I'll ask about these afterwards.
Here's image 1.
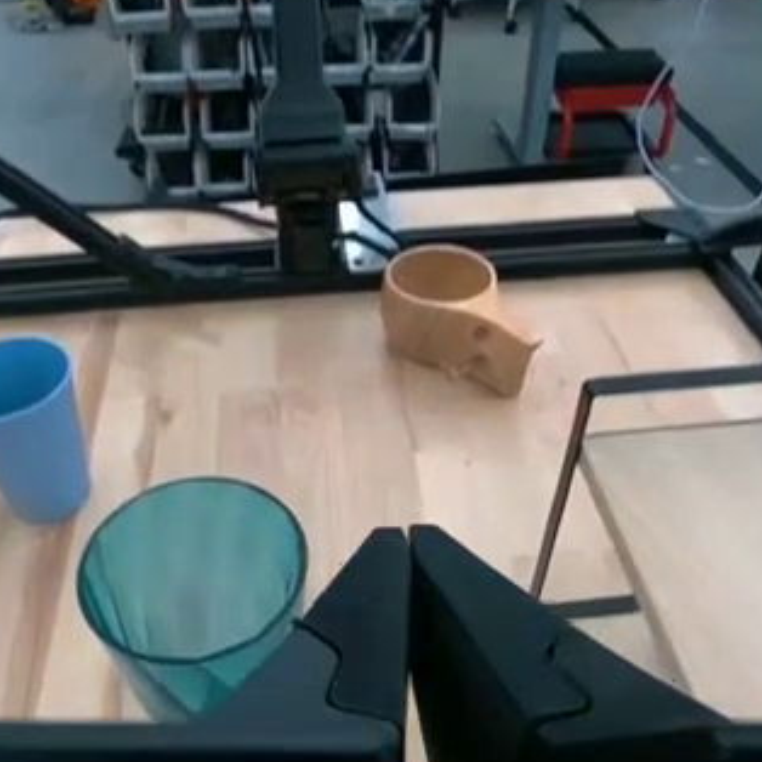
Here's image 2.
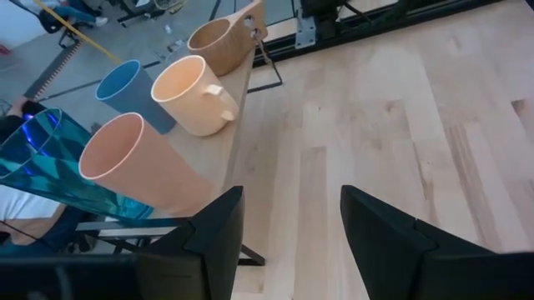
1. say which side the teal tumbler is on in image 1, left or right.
left
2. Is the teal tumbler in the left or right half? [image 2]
left
